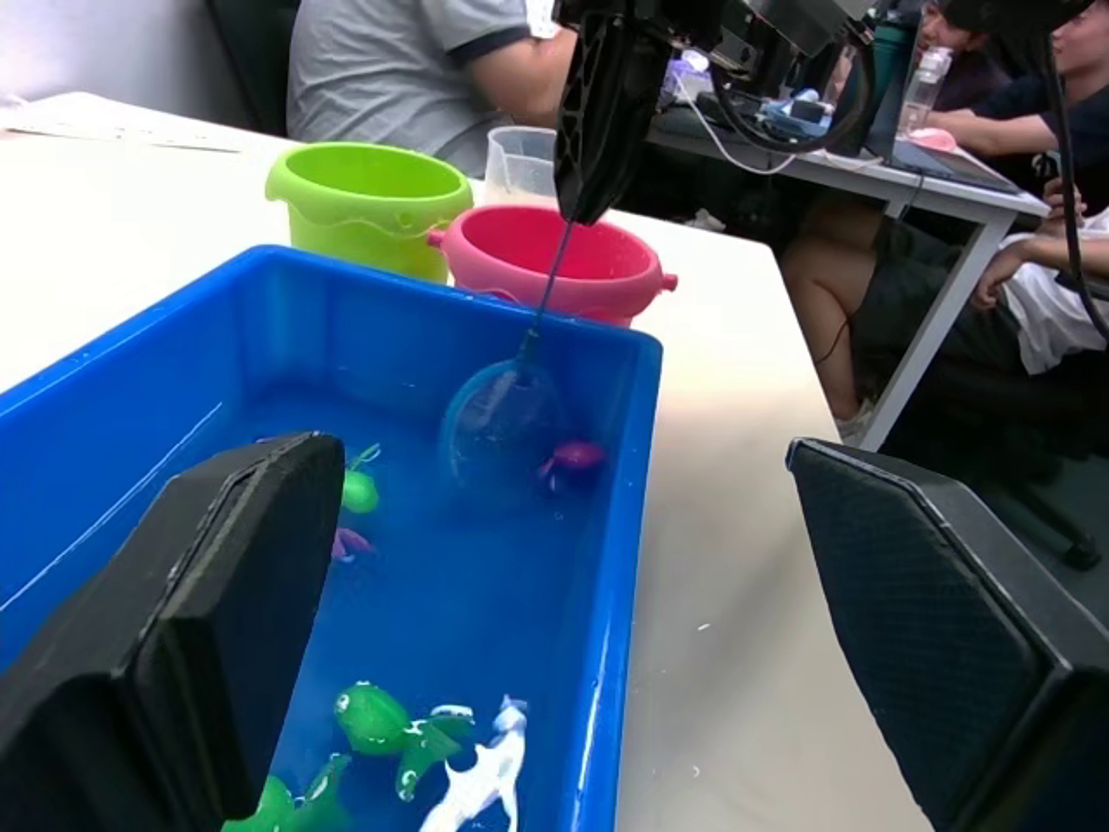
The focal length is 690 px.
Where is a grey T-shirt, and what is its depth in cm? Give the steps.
Pixel: (378, 77)
Edge pixels: (291, 44), (474, 83)
Span in the image = sqrt((474 - 291)^2 + (83 - 44)^2) = 187 px
Physical span: about 23.3 cm
Depth = focal length * physical span / span in the image = 690 * 23.3 / 187 = 86.0 cm
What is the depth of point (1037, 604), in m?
0.058
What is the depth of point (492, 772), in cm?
18.3
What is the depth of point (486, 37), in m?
0.845
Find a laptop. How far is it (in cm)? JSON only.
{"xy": [903, 155], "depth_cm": 113.9}
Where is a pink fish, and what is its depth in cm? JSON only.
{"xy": [349, 541], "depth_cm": 25.3}
